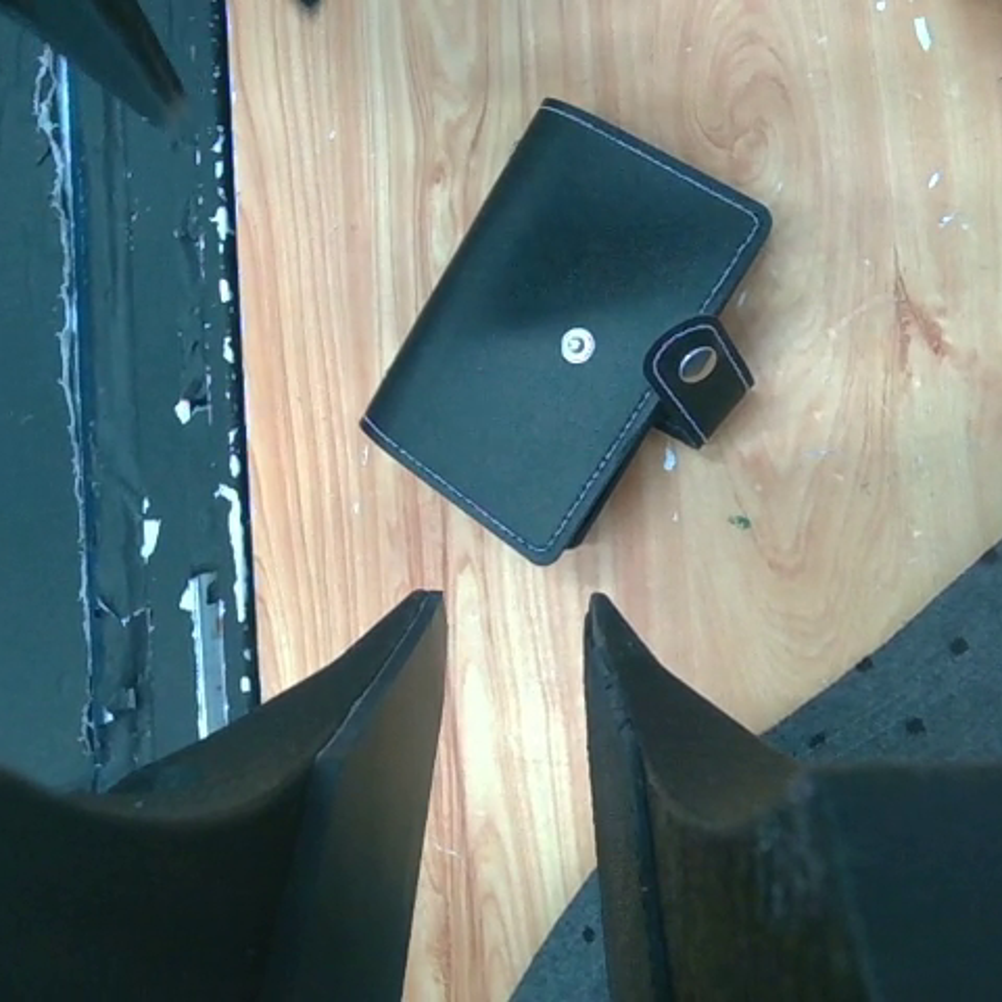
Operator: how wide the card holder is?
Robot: 0.085 m
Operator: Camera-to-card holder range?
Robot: 0.231 m from the camera.
